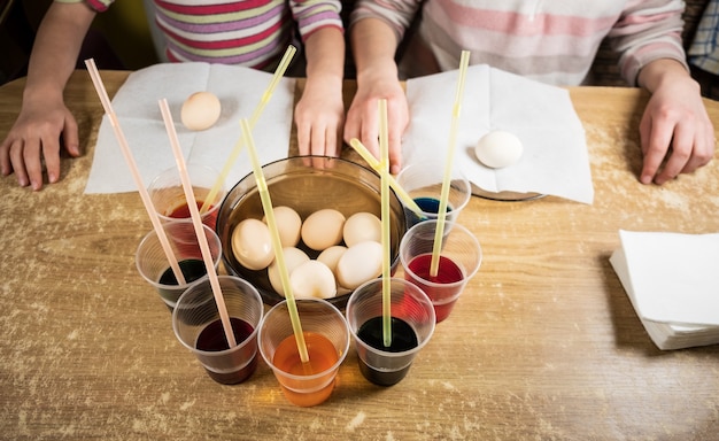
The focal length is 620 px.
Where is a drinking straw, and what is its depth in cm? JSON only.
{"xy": [196, 223], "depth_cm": 42.2}
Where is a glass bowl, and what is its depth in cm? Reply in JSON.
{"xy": [306, 200], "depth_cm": 59.5}
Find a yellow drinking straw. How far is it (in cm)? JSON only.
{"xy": [386, 221], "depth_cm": 43.6}
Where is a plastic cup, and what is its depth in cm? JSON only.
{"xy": [317, 345], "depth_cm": 49.8}
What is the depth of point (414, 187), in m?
0.619
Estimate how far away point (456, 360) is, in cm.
52.5
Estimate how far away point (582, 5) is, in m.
0.799
